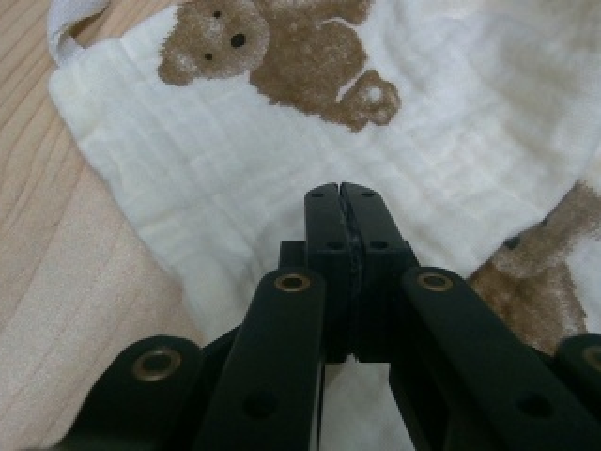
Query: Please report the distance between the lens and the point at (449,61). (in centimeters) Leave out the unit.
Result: 11.5
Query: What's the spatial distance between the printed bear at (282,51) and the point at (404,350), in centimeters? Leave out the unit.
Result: 9.7
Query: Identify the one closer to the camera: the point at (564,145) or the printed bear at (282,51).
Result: point at (564,145)
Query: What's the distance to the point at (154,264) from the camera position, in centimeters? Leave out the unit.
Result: 11.0
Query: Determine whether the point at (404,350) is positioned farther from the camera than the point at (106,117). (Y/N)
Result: N
